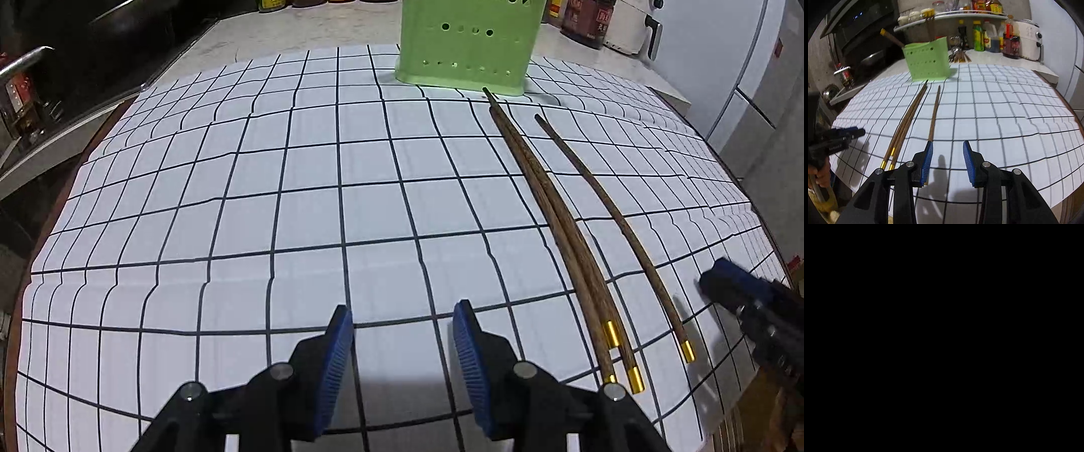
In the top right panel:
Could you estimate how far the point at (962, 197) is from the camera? ~105 mm.
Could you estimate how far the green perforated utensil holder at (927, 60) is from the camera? ~287 mm.
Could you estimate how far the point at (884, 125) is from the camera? ~215 mm.
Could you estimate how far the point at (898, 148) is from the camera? ~166 mm.
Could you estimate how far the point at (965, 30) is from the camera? ~563 mm.
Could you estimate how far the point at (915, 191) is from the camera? ~114 mm.
